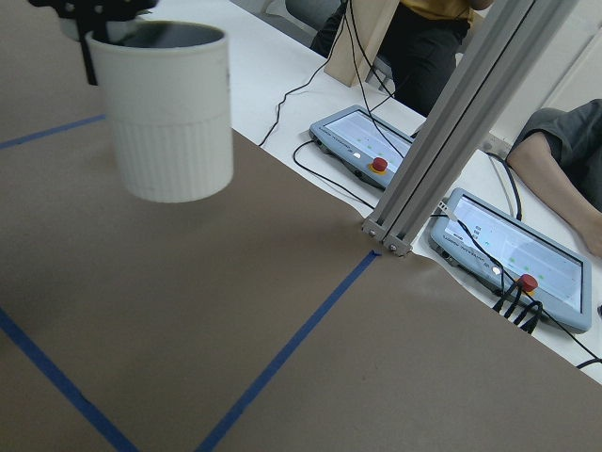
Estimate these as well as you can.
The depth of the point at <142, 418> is 0.34 m.
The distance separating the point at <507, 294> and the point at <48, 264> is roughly 0.55 m.
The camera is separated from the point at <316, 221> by 0.57 m.
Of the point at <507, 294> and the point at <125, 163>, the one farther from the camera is the point at <507, 294>.
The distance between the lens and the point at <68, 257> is 0.42 m.
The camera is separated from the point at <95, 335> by 0.37 m.
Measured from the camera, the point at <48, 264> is 0.41 m away.
